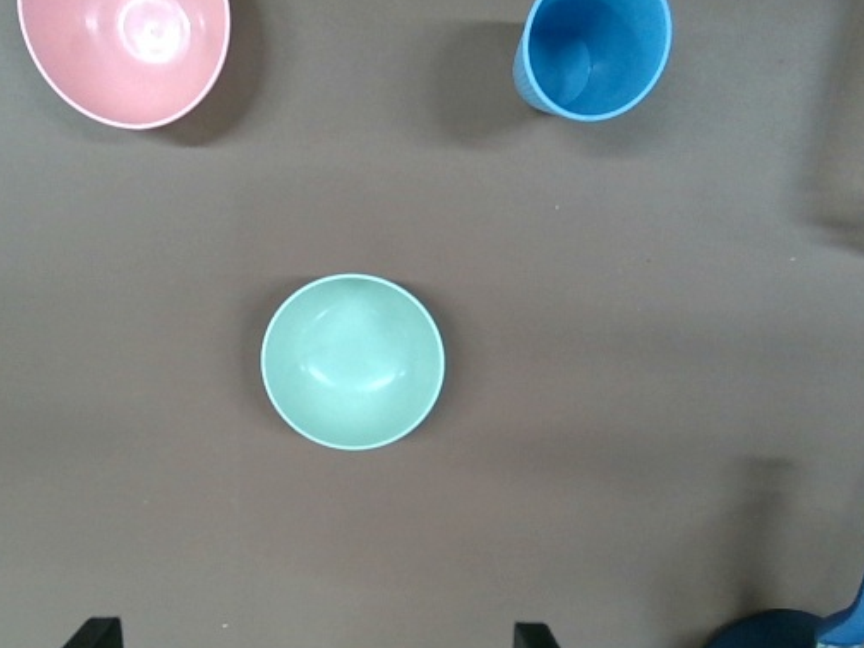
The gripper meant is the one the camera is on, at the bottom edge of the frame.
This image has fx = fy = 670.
I need to point straight at the bowl at x=354, y=348. How much left/right, how much up/down? Report lengths in cm. Answer in a sentence.
In the wrist camera view, aligning the jaws with the bowl at x=354, y=348 takes a move of 0.3 centimetres to the right and 5.4 centimetres up.
Along the tool's pointing axis, how far past the tip is the bowl at x=354, y=348? Report lengths in cm. Answer in a sentence.
The axial distance from the jaws to the bowl at x=354, y=348 is 37.9 centimetres.
